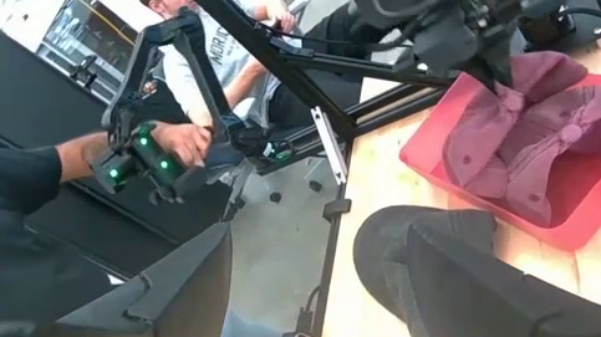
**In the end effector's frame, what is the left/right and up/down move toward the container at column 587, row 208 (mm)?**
right by 281 mm, down by 111 mm

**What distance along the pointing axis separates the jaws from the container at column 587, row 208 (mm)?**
approx. 250 mm

